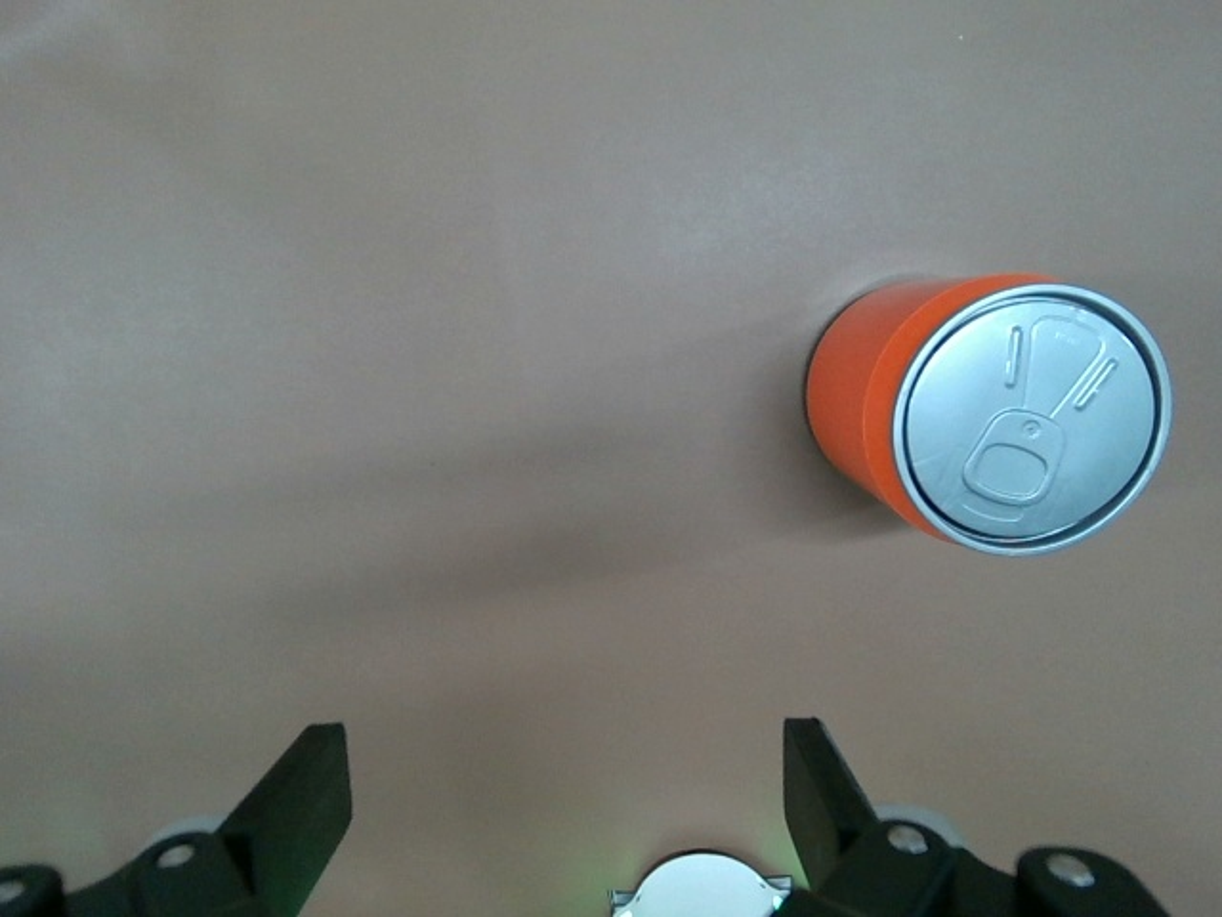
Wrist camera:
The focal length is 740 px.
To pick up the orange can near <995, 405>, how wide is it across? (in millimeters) ~170 mm
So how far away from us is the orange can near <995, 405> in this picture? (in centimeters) ~44.1 cm
